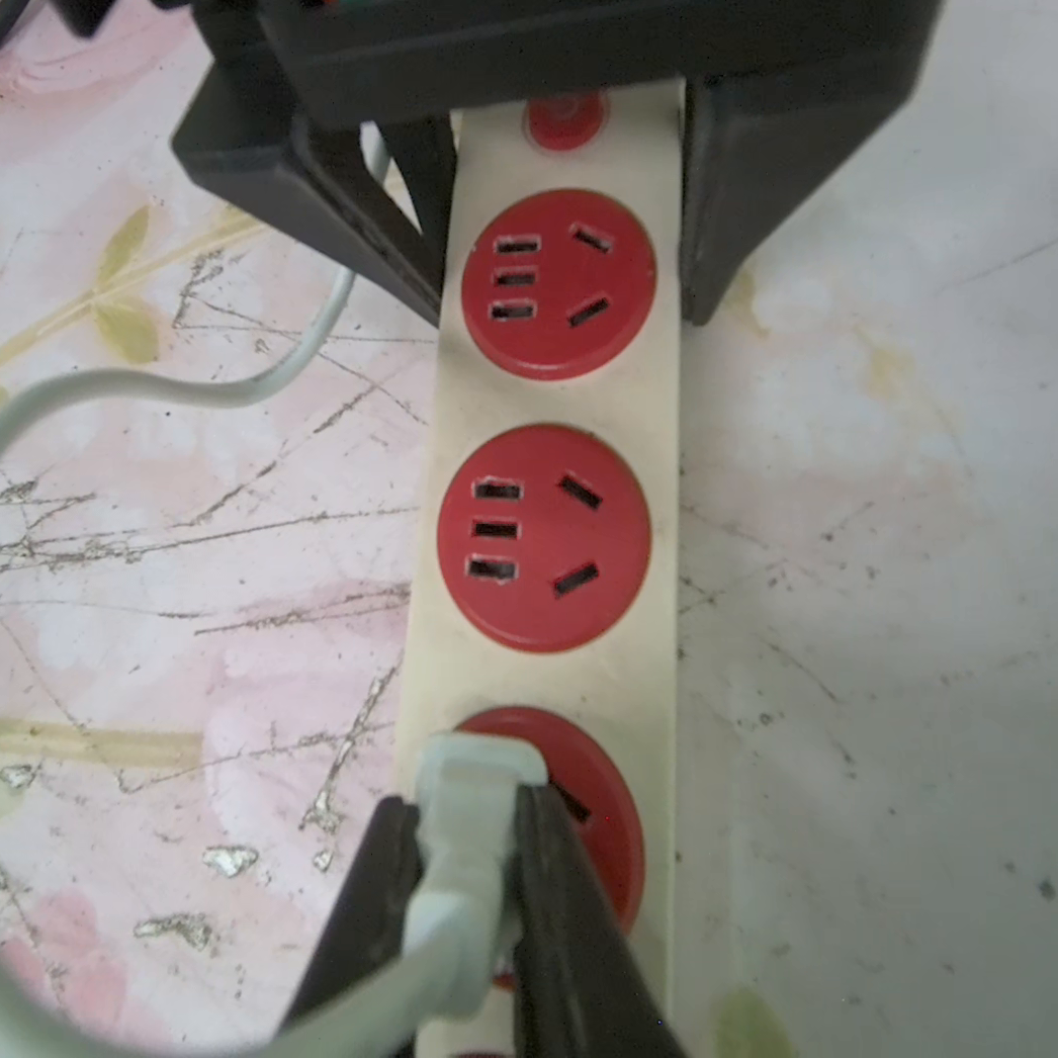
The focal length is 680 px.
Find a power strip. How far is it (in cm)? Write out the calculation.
Location: (539, 516)
Opposite edges: (419, 540), (676, 545)
Size in pixels = √((676 − 419)² + (545 − 540)²) = 257 px
Actual size ≈ 4.6 cm
Distance = focal length × actual size / size in pixels = 680 × 4.6 / 257 = 12.2 cm
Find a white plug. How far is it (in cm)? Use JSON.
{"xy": [471, 777], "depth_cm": 9.4}
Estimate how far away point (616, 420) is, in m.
0.12
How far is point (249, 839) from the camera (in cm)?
15.3
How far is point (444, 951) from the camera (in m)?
0.07
